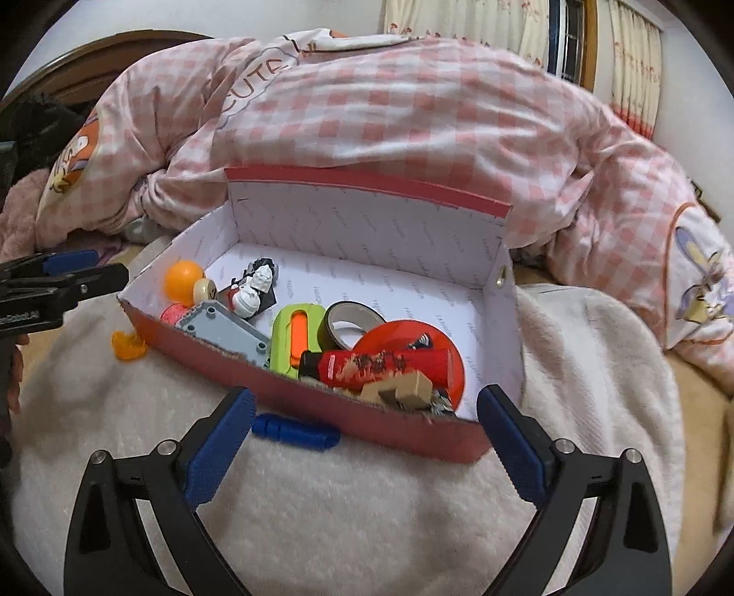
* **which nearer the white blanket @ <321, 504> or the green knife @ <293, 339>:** The white blanket
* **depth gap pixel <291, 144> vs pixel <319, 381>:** 64 mm
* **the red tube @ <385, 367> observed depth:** 132 mm
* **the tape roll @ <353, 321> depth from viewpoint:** 182 mm
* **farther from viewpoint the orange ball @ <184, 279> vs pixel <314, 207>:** Pixel <314, 207>
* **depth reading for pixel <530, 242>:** 237 mm
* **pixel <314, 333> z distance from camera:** 184 mm
